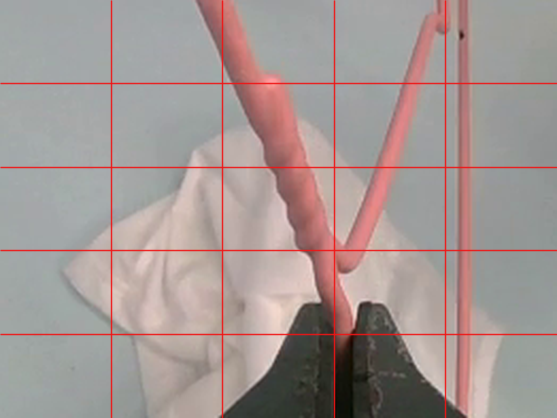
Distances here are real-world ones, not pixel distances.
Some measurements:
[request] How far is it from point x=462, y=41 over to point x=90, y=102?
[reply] Approximately 211mm.
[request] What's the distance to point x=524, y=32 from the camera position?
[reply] 478mm from the camera.
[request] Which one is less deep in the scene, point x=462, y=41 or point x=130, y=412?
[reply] Point x=130, y=412 is nearer.
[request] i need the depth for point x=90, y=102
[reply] About 469mm.
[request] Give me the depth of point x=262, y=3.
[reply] Close to 491mm.
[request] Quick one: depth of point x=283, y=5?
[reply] Maybe 490mm.
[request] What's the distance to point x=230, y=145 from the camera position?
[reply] Close to 456mm.
